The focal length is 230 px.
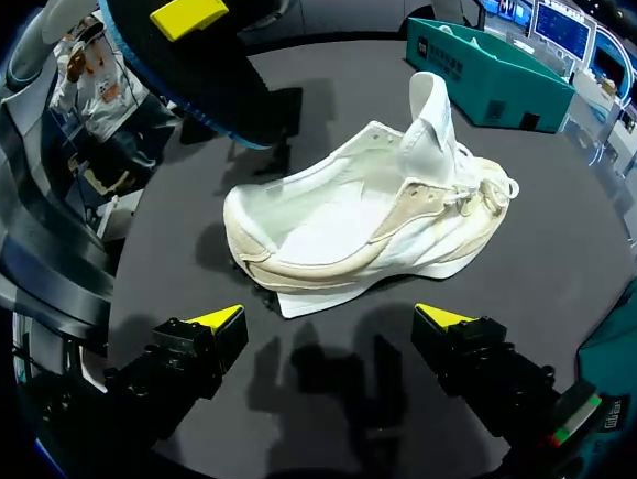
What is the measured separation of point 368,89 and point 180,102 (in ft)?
1.44

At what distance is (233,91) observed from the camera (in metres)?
0.10

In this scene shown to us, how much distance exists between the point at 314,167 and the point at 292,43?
255.0 centimetres

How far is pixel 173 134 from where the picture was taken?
41.8cm

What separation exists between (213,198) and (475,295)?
337 millimetres

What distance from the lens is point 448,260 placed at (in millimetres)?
184

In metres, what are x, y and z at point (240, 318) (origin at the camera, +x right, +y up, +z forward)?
(-0.038, -0.038, 0.103)

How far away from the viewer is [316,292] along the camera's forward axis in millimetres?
181

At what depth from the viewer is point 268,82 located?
47.2 cm

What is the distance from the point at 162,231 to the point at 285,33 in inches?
97.91

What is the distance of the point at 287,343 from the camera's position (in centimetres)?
19.8

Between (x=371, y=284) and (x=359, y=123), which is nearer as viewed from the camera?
(x=371, y=284)

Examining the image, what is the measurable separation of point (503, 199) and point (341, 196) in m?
0.15

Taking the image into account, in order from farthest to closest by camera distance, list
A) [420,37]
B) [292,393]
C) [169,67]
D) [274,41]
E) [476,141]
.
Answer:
[274,41]
[420,37]
[476,141]
[292,393]
[169,67]

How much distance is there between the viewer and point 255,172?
308 mm

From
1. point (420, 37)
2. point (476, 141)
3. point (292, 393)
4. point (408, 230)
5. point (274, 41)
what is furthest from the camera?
point (274, 41)

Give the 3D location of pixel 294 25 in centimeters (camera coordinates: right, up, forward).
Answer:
(-27.9, 212.3, 159.5)

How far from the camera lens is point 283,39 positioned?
1716mm

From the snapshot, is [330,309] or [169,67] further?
[330,309]

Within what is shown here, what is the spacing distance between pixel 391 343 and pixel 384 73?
556mm

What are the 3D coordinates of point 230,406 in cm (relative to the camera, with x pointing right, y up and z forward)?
(-8.6, -16.1, 17.0)

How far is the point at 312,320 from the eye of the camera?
0.20 m

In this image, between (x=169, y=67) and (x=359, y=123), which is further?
(x=359, y=123)
